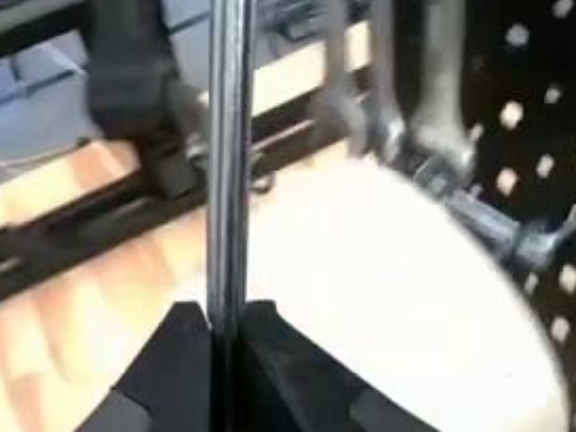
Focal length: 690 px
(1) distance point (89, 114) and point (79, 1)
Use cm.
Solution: 33.6 centimeters.
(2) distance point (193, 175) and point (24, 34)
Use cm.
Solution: 36.0 centimeters.
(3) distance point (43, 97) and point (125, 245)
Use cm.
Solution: 208.4 centimeters.
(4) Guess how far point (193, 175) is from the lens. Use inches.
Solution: 25.6 inches.
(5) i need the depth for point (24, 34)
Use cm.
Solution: 82.9 centimeters.
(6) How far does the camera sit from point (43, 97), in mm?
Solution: 2507 millimeters.
